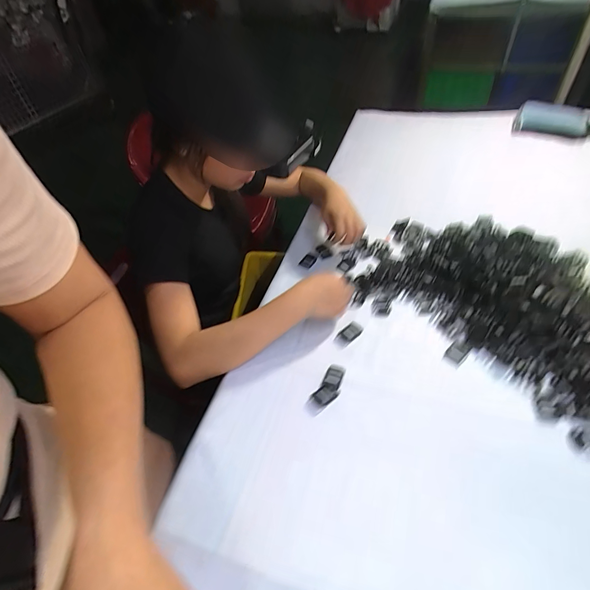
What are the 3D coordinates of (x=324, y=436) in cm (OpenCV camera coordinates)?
(3.9, 19.0, 47.7)

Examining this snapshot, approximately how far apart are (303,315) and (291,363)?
0.077 m

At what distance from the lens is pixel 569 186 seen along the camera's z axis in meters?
1.144

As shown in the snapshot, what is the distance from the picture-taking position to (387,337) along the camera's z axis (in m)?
0.578

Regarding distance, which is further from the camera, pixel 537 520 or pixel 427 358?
pixel 427 358

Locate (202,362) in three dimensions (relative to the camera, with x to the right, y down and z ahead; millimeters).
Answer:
(-141, 103, 540)

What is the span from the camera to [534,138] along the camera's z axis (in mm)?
1105

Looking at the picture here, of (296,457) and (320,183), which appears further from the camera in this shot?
(320,183)

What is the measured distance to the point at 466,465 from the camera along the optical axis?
44.2cm

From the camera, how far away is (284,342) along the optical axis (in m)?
0.573

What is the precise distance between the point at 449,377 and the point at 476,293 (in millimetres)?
163

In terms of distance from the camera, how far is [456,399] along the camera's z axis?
49.2 centimetres

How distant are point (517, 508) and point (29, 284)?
1.737 feet

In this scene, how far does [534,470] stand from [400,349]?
0.219m

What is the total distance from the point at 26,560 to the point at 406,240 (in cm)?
71.4

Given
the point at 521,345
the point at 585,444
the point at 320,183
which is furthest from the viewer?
the point at 320,183

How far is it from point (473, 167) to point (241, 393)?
115.5 cm

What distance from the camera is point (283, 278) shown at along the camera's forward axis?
0.685 meters

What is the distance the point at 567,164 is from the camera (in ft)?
3.644

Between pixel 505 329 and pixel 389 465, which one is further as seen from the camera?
pixel 505 329

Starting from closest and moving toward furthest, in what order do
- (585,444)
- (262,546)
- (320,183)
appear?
(262,546) < (585,444) < (320,183)

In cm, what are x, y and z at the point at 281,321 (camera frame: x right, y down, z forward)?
(-2.0, 3.9, 53.0)

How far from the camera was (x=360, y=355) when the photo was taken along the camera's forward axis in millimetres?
540
